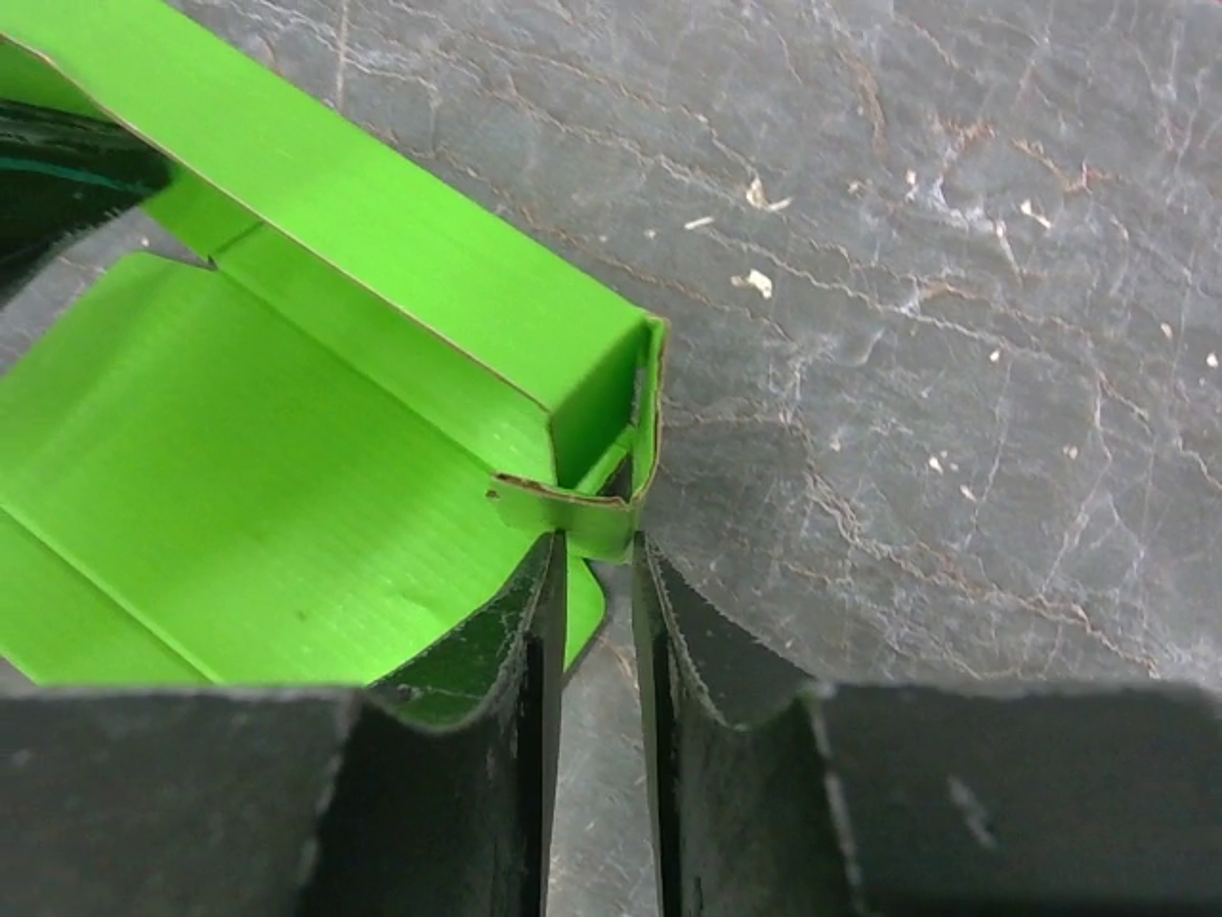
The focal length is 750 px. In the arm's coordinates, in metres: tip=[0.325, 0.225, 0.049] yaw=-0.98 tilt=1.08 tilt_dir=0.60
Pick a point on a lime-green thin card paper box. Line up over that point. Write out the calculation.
Lime-green thin card paper box: at (281, 459)
Where the gripper would land: (597, 554)
Gap right in the image ~ -0.080 m
Gap up in the image ~ 0.026 m
Image right, in the arm's axes = (cos(yaw), sin(yaw)) = (cos(-0.98), sin(-0.98)) = (0.557, -0.830)
Image up, in the arm's axes = (-sin(yaw), cos(yaw)) = (0.830, 0.557)
Move = gap right * image right + gap up * image up = -0.080 * (0.557, -0.830) + 0.026 * (0.830, 0.557) = (-0.023, 0.081) m
Target = tip + move = (0.325, 0.225) + (-0.023, 0.081) = (0.302, 0.306) m
Length of the move = sqrt((-0.023)**2 + 0.081**2) = 0.084 m
Lined up already (within 0.02 m)? 0.084 >= 0.02, so no
